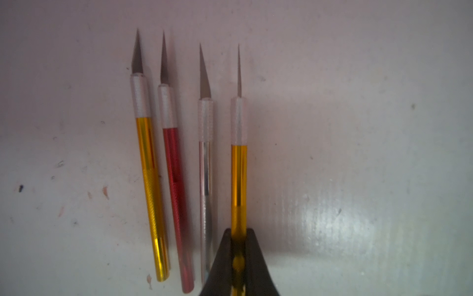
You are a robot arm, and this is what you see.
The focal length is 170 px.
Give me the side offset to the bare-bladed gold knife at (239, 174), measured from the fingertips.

0.001 meters right

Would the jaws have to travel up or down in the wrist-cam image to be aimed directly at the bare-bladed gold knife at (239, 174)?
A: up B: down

A

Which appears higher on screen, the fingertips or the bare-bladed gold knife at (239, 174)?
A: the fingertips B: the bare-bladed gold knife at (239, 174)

B

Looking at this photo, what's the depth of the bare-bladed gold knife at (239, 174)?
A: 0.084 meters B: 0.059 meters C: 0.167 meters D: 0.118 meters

A

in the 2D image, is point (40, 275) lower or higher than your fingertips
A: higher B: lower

B

